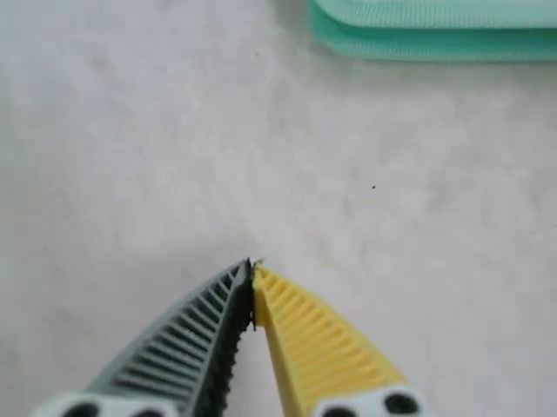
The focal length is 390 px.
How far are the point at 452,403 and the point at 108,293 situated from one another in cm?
13.5

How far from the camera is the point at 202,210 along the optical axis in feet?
0.522

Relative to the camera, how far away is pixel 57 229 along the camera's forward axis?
163 mm

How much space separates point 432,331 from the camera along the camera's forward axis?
0.144 metres

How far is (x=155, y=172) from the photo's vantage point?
163 mm

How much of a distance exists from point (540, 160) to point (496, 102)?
2.7cm

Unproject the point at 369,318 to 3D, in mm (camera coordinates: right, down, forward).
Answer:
(34, 43, 147)

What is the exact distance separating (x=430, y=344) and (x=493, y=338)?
0.88 inches

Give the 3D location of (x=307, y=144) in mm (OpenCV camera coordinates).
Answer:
(12, -24, 159)

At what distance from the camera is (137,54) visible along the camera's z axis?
0.172 metres

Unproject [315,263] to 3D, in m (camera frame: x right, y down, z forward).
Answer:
(0.015, 0.023, 0.152)

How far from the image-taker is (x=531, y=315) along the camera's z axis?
142mm

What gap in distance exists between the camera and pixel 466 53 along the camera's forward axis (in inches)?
6.04

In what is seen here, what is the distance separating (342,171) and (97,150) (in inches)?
4.07

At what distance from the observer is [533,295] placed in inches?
5.61

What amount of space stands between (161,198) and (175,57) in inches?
2.42

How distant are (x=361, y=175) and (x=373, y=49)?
0.051 metres

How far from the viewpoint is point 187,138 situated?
164 millimetres
